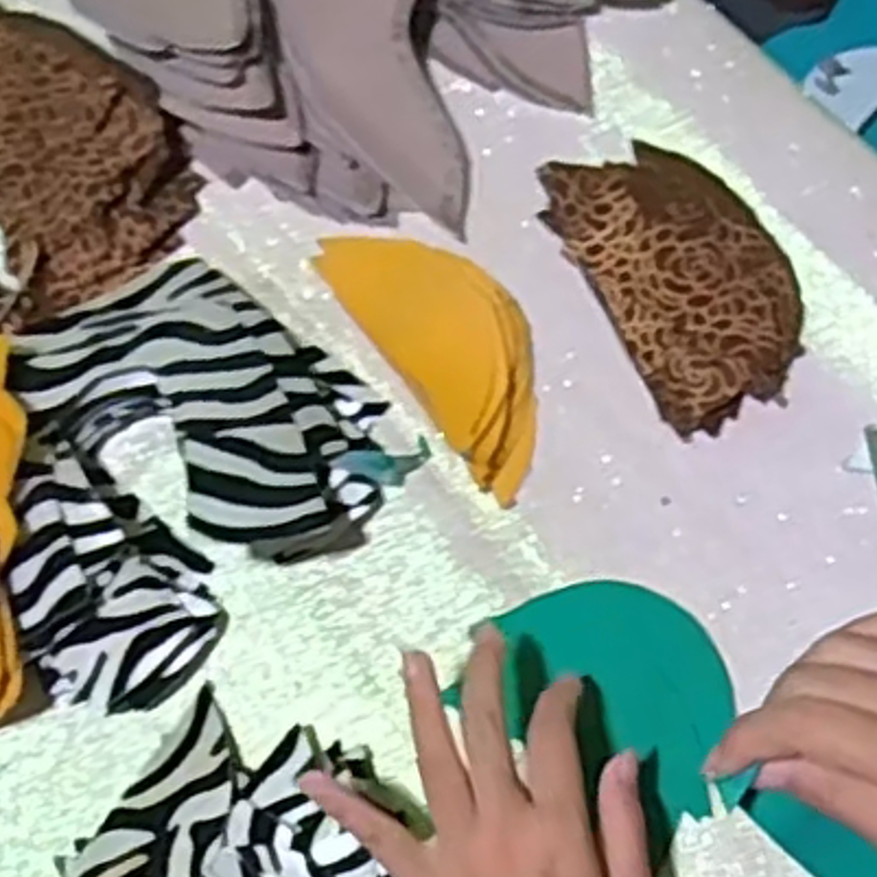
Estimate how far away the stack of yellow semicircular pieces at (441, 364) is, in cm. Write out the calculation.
Opposite edges: (320, 241), (517, 498)
Real size ≈ 14.1 cm
Size in the image = √((517 - 320)² + (498 - 241)²) = 324 px
Focal length ≈ 1250 px
Depth = focal length × real size / size in the image = 1250 × 14.1 / 324 = 54.4 cm
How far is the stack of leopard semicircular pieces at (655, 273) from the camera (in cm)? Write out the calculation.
Opposite edges: (549, 162), (715, 435)
Real size ≈ 14.1 cm
Size in the image = √((715 - 549)² + (435 - 162)²) = 320 px
Depth = focal length × real size / size in the image = 1250 × 14.1 / 320 = 55.1 cm
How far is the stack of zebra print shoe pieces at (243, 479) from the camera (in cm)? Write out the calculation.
Opposite edges: (176, 256), (176, 694)
Real size ≈ 18.3 cm
Size in the image = 694 - 256 = 438 px
Depth = focal length × real size / size in the image = 1250 × 18.3 / 438 = 52.2 cm
